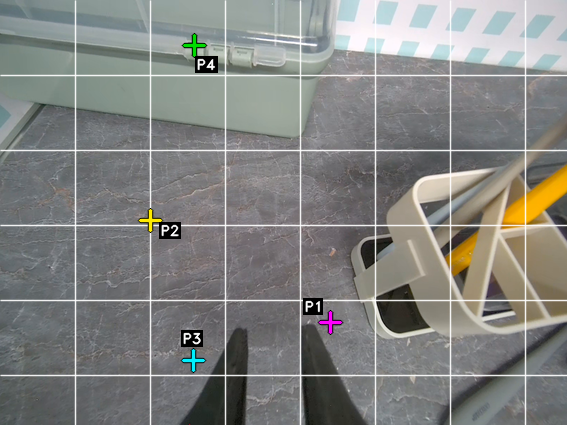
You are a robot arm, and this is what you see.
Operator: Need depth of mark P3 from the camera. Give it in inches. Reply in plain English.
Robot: The z-distance from the camera to mark P3 is 7.5 inches.
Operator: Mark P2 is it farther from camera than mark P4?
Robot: yes
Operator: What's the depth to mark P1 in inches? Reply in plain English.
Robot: The camera sees mark P1 at a depth of 8.3 inches.
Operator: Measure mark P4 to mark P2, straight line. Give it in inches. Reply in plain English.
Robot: Measured point to point, mark P4 and mark P2 are 6.3 inches apart.
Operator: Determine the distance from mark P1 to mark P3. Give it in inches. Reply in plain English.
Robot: Mark P3 lies at a distance from mark P1 of about 4.6 inches.
